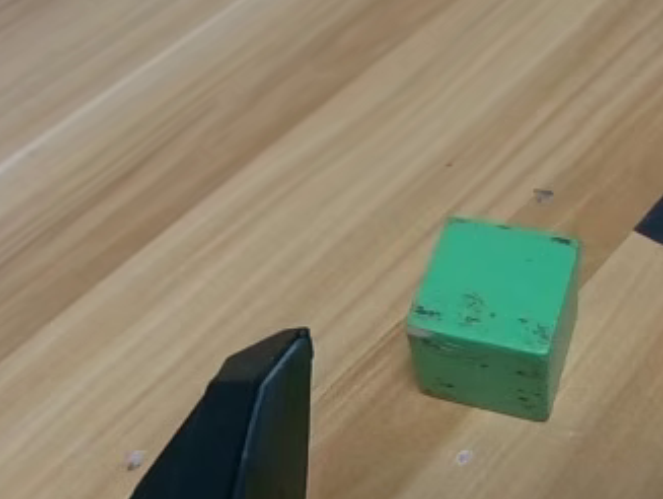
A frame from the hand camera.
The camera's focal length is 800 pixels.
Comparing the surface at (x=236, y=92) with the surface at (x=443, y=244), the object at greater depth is the surface at (x=236, y=92).
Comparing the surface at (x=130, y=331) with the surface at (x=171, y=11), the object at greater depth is the surface at (x=171, y=11).
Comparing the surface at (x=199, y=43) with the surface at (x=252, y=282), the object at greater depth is the surface at (x=199, y=43).
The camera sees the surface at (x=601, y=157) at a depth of 28 cm.
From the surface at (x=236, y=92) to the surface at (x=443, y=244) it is 15 cm.
